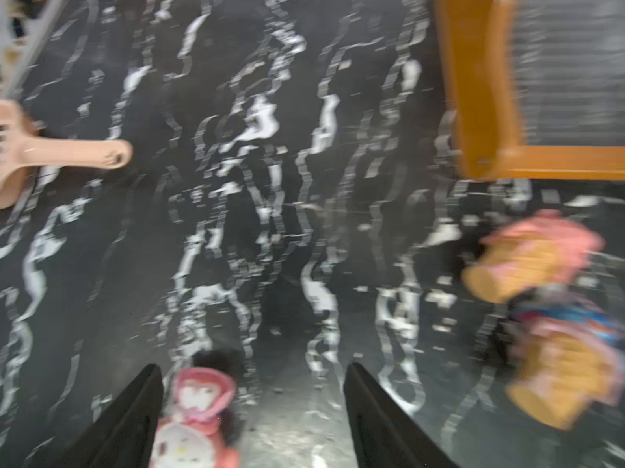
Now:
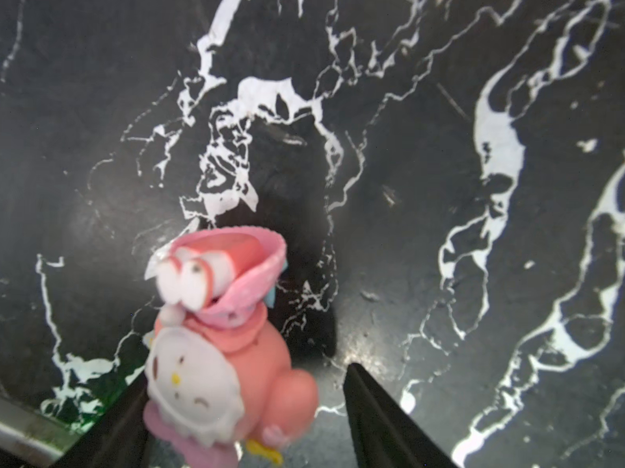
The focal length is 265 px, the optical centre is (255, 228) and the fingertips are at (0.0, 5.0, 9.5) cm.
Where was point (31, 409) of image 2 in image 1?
out of view
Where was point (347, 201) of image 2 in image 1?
[257, 336]
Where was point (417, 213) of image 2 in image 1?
[290, 337]
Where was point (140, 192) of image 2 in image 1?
[151, 349]
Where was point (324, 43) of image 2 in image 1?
[231, 266]
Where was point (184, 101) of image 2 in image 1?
[170, 302]
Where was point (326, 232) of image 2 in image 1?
[244, 356]
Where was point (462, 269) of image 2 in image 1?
[325, 364]
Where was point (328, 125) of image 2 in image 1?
[240, 301]
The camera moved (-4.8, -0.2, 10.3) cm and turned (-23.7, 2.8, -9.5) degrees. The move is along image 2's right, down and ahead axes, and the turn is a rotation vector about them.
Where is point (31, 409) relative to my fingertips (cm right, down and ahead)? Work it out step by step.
Same point in image 1: out of view, so can't triangulate
Estimated depth ~ 11.3 cm
Right of the camera ~ -9.6 cm
Down from the camera ~ 7.3 cm
Offset = (right, down, depth) - fingertips = (-9.6, 7.3, 11.3) - (0.0, 5.0, 9.5) = (-9.6, 2.3, 1.8) cm
Between the fingers? no
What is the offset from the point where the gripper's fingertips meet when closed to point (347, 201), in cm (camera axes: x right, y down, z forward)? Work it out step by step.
Same point in image 1: (257, 336)
Lens distortion: small
With the camera's turn undone = (257, 336) rotated by (23.7, -2.8, 9.5) degrees = (236, 219)
Parallax in x = 236 - 347 = -111 px
Pixels from centre = 236 - 255 = -19 px
Depth = (focal length * move right - pixels from centre * move ahead) / parallax = (265 * (-4.8) - (-19) * 10.3) / (-111) = (-1272 - (-195.7)) / (-111) = -1076.3 / (-111) = 9.7 cm
Right of the camera = (x - centre x) * depth / focal length = (347 - 255) * 9.7 / 265 = 3.4 cm
Down from the camera = (y - centre y) * depth / focal length = (201 - 228) * 9.7 / 265 = -1.0 cm
Offset = (right, down, depth) - fingertips = (3.4, -1.0, 9.7) - (0.0, 5.0, 9.5) = (3.4, -6.0, 0.2) cm
Between the fingers? no
